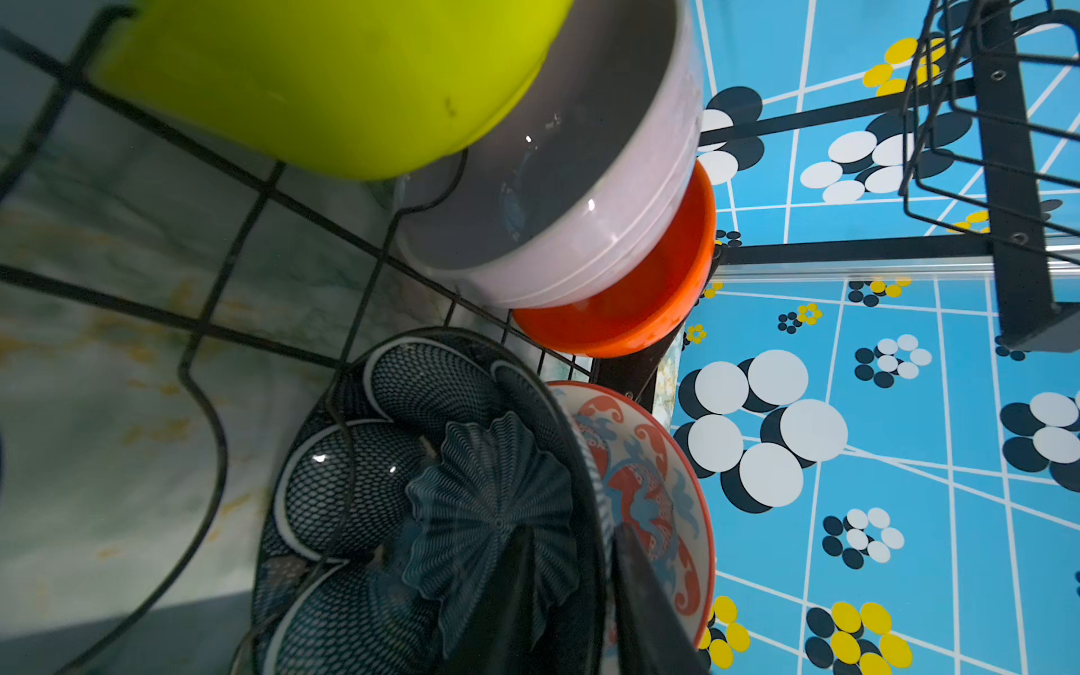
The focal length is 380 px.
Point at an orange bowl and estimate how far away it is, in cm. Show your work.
Location: (642, 304)
Edges: (554, 350), (715, 225)
Size in the image = √((715 - 554)² + (350 - 225)²) = 204 px
Physical size ≈ 8.7 cm
Depth = focal length · physical size / size in the image = 380 · 8.7 / 204 = 16.2 cm
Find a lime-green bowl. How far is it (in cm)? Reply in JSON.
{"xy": [350, 76], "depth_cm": 6.3}
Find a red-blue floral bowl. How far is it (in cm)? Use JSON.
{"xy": [648, 485], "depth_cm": 17.5}
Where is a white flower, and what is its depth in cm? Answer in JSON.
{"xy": [777, 430], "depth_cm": 51.9}
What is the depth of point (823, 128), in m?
0.38
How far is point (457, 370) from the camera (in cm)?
12.9
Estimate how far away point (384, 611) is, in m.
0.12
